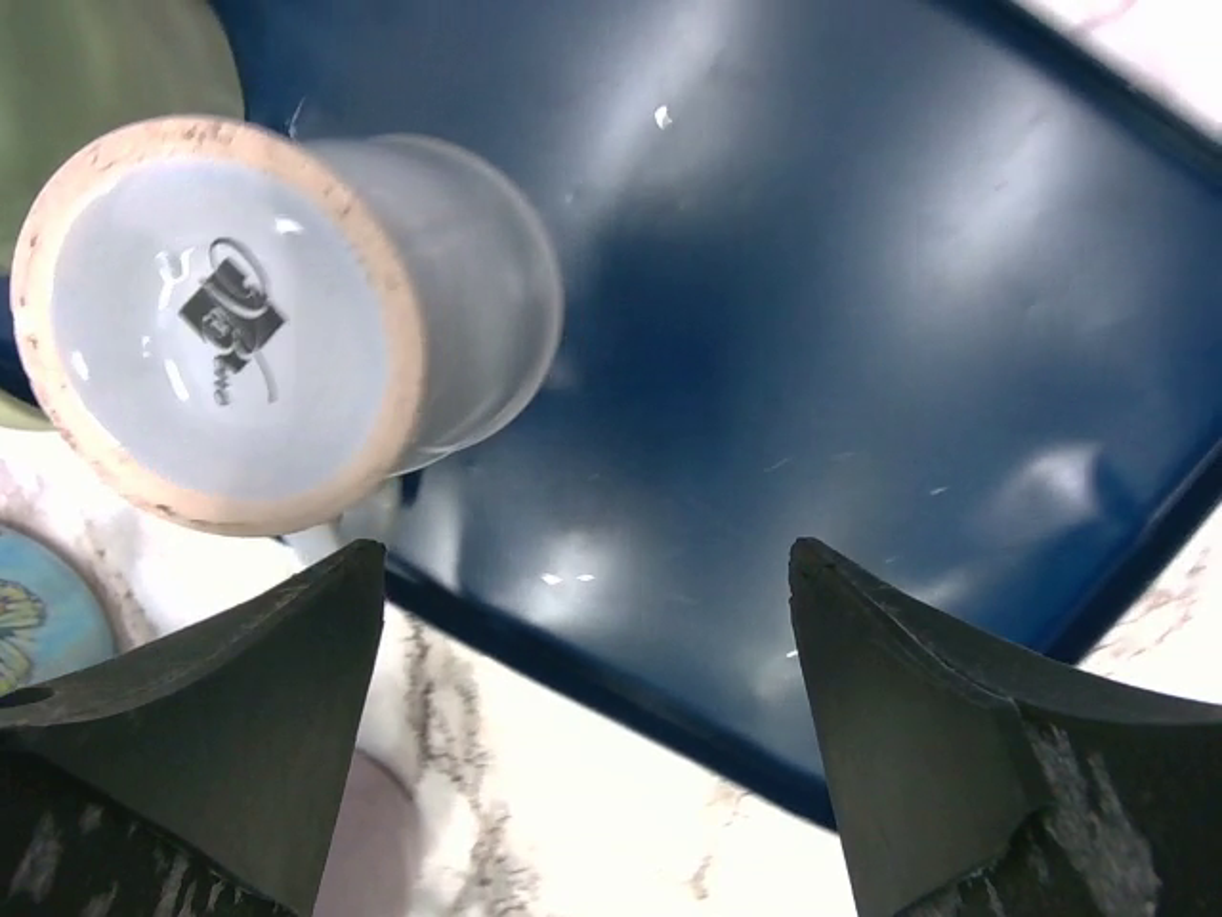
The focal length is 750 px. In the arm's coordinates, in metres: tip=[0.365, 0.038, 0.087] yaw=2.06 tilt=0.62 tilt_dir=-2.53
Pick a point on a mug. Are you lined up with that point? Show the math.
Mug: pixel (270, 323)
Spot straight below the gripper: (617, 467)
Offset right in the image ≈ -0.045 m
Offset up in the image ≈ 0.049 m
Image right, in the arm's axes = (cos(yaw), sin(yaw)) = (cos(2.06), sin(2.06)) = (-0.470, 0.883)
Image up, in the arm's axes = (-sin(yaw), cos(yaw)) = (-0.883, -0.470)
Move = offset right × image right + offset up × image up = -0.045 × (-0.470, 0.883) + 0.049 × (-0.883, -0.470) = (-0.022, -0.063) m
Target = tip + move = (0.365, 0.038) + (-0.022, -0.063) = (0.343, -0.025) m
Length of the move = √((-0.022)² + (-0.063)²) = 0.067 m
Lined up (within 0.02 m)? 0.067 ≥ 0.02, so no
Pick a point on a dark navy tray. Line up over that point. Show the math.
Dark navy tray: pixel (892, 258)
Spot straight below the gripper: (617, 467)
Offset right in the image ≈ 0.075 m
Offset up in the image ≈ 0.058 m
Image right, in the arm's axes = (cos(yaw), sin(yaw)) = (cos(2.06), sin(2.06)) = (-0.470, 0.883)
Image up, in the arm's axes = (-sin(yaw), cos(yaw)) = (-0.883, -0.470)
Move = offset right × image right + offset up × image up = 0.075 × (-0.470, 0.883) + 0.058 × (-0.883, -0.470) = (-0.086, 0.039) m
Target = tip + move = (0.365, 0.038) + (-0.086, 0.039) = (0.279, 0.077) m
Length of the move = √((-0.086)² + 0.039²) = 0.094 m
Lined up to begin with (within 0.02 m)? 0.094 ≥ 0.02, so no
